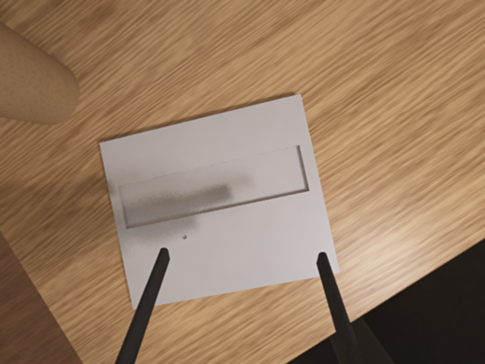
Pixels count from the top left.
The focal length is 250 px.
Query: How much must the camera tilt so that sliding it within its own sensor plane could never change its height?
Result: 5 degrees.
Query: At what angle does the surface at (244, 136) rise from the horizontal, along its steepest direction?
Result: 0 degrees.
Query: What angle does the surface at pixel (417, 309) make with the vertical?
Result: 0 degrees.
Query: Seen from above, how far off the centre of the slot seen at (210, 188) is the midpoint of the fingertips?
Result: 5 cm.
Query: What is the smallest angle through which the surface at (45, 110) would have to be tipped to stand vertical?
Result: 4 degrees.
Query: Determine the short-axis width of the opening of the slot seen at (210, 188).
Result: 4 cm.
